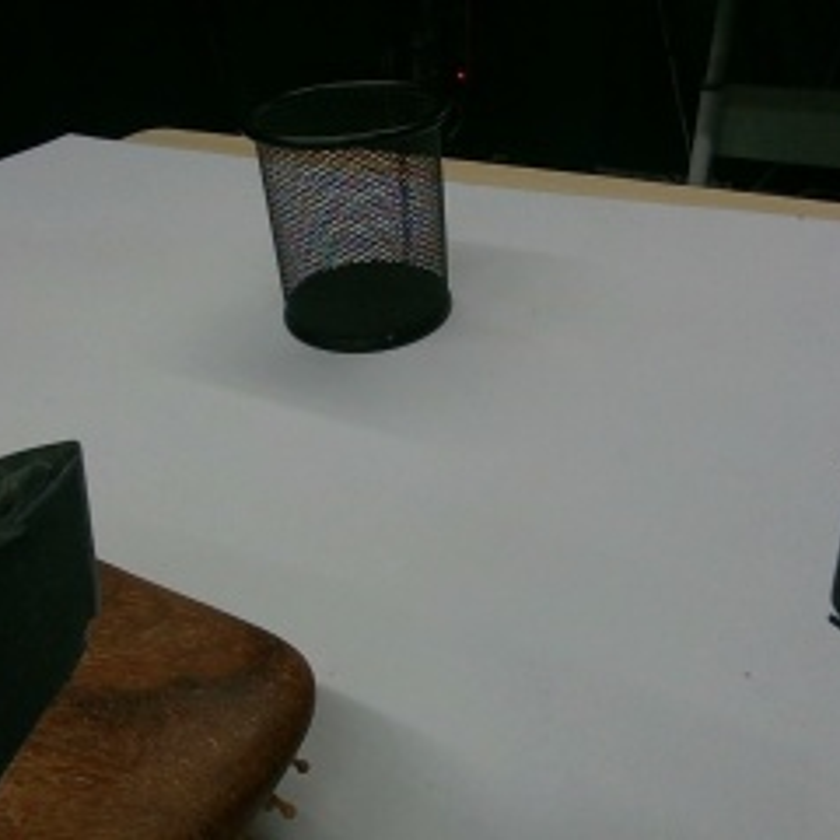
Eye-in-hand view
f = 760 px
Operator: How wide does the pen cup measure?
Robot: Approx. 2.9 in
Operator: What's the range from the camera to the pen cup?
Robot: Approx. 11.8 in
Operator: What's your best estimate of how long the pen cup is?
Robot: Approx. 4.9 in
